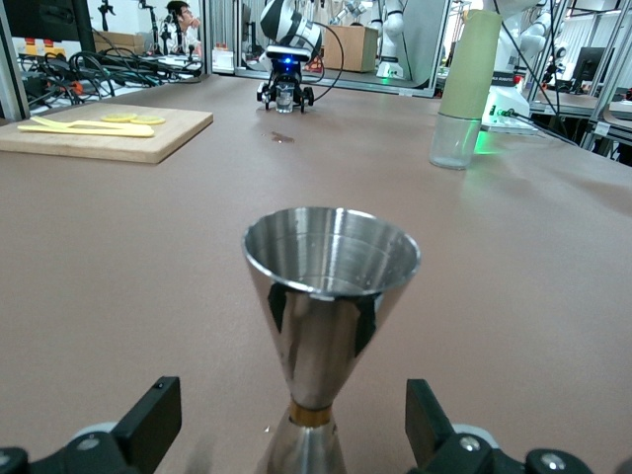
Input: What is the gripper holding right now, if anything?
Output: It isn't clearly holding anything; its jaws are open on either side of a metal jigger.
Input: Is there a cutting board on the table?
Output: Yes, at the left.
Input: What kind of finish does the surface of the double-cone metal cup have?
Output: Shiny and reflective
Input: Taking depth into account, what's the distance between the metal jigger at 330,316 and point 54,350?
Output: About 195 mm.
